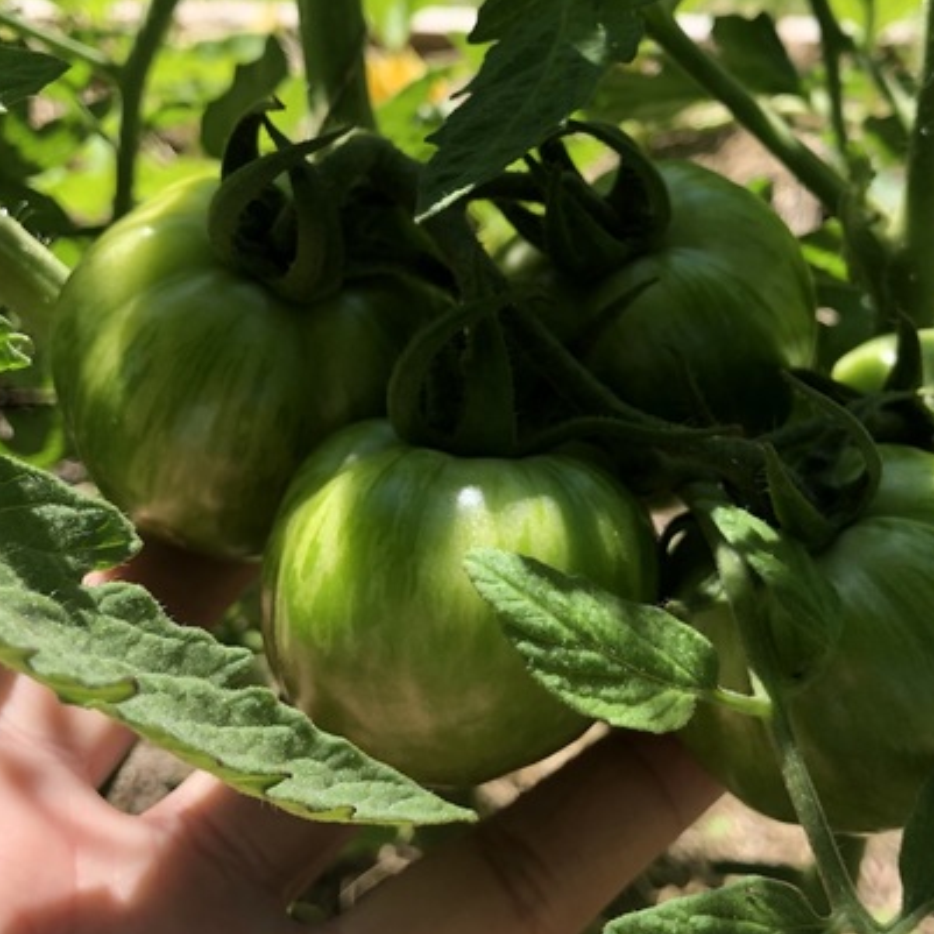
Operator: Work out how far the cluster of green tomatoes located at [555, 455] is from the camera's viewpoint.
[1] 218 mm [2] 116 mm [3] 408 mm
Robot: 3
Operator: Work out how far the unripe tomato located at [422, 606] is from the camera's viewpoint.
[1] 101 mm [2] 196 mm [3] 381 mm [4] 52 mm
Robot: 3
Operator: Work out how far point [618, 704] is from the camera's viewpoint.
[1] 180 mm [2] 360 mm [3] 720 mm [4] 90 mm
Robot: 2
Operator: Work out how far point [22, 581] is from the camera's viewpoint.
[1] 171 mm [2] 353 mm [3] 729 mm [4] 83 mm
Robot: 2
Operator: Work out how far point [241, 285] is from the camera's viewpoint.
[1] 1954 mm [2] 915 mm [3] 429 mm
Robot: 3
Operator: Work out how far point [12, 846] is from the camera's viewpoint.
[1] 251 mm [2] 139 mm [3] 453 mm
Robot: 3
